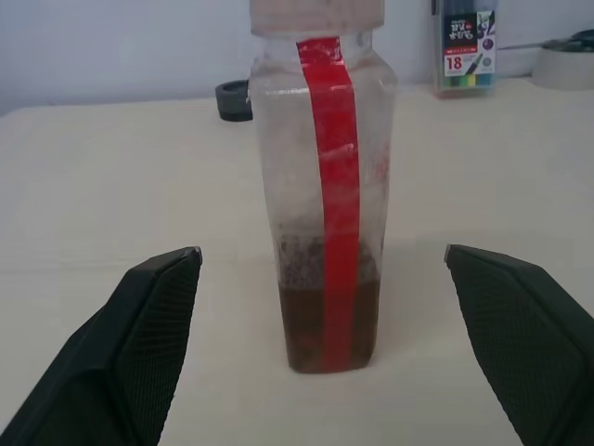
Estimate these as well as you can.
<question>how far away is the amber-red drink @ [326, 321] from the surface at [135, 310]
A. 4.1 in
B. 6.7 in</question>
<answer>A.</answer>
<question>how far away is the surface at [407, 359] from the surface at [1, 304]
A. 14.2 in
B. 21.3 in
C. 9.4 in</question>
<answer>C.</answer>
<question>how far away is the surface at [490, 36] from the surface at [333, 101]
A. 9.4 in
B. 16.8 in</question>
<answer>B.</answer>
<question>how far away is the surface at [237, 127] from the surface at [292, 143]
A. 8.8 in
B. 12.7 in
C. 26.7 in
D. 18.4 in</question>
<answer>B.</answer>
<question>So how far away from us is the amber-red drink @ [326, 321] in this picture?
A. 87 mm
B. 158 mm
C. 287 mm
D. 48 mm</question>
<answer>B.</answer>
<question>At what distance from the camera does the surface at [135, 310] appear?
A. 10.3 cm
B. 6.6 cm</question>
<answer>B.</answer>
